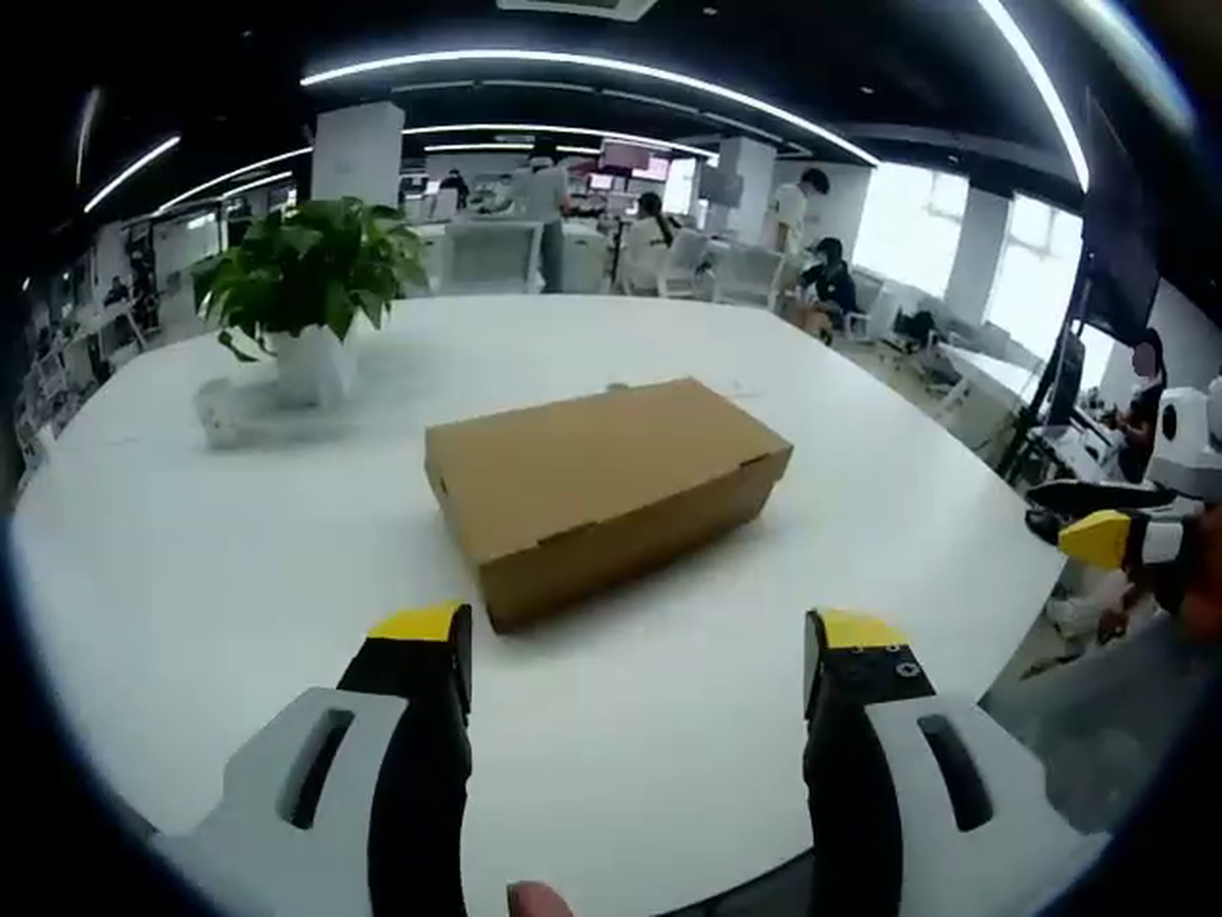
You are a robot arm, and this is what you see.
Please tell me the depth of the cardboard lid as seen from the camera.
About 282 mm.
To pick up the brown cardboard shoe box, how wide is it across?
About 167 mm.
